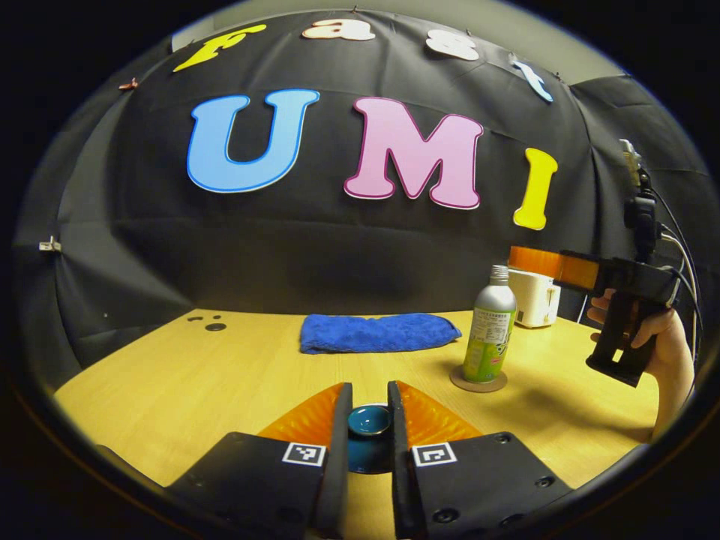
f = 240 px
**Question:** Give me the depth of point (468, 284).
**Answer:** around 66.1 cm

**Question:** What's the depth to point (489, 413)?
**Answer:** around 22.1 cm

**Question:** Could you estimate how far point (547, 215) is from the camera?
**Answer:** around 62.0 cm

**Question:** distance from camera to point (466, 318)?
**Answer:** around 62.9 cm

